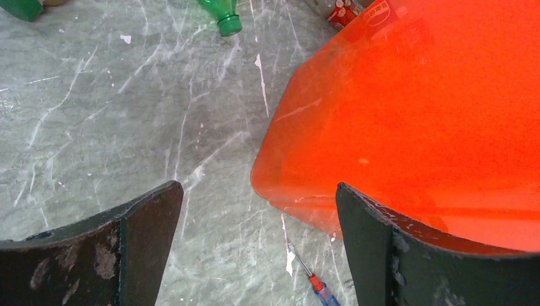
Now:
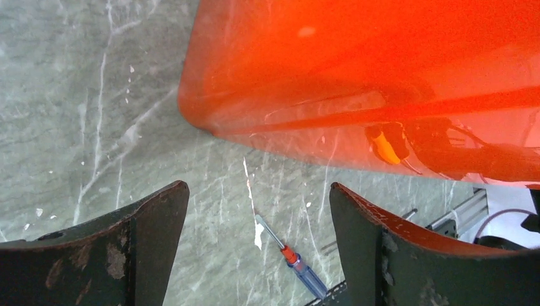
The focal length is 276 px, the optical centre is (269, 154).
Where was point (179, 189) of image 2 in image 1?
on the gripper
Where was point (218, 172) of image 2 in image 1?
[259, 205]
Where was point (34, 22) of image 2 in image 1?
[145, 95]
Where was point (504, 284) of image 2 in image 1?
on the gripper
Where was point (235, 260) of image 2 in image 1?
[270, 282]
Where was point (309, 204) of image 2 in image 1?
[333, 239]
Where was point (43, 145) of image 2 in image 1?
[140, 177]
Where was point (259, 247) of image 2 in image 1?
[290, 273]
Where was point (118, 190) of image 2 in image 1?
[186, 214]
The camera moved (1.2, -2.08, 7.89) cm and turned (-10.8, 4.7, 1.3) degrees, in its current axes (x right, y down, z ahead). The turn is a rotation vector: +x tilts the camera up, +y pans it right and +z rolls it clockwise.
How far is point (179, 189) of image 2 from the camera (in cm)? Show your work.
In image 1: it moves with the camera, so can't triangulate
Depth by eye: about 13.6 cm
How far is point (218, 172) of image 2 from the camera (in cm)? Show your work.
In image 1: (259, 205)
Lens distortion: small
Without the rotation = (259, 205) rotated by (10.8, -4.7, -1.3) degrees = (237, 153)
Disparity in x = 237 - 218 = 19 px
Pixels from centre = 237 - 269 = -32 px
Depth = (focal length * move right - pixels from centre * move ahead) / disparity = (276 * 1.2 - (-32) * 7.89) / 19 = (331.2 - (-252.48)) / 19 = 583.68 / 19 = 30.7 cm
